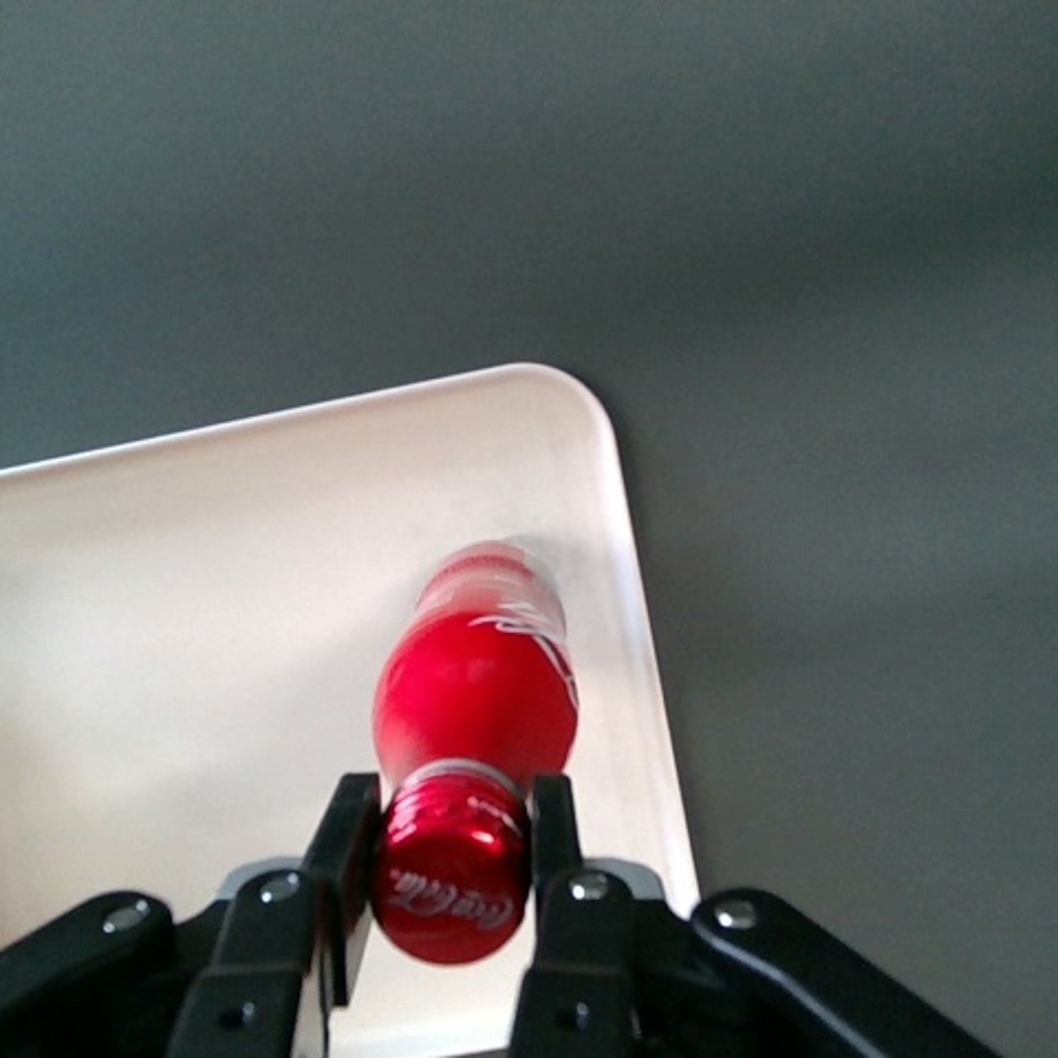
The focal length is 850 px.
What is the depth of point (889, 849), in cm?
33.7
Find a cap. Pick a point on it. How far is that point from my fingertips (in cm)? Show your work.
Where the fingertips would meet: at (444, 822), depth ≈ 15.5 cm
Cap: at (450, 882), depth ≈ 13.2 cm
Forward = object depth − fingertip depth = 13.2 − 15.5 = -2.3 cm
Right of the fingertips ≈ 0.2 cm
Down from the fingertips ≈ 0.2 cm
Straight-line distance = √(forward² + right² + down²) = √((-2.3)² + 0.2² + 0.2²) = 2.3 cm
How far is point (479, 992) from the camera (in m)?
0.344
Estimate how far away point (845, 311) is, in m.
0.320
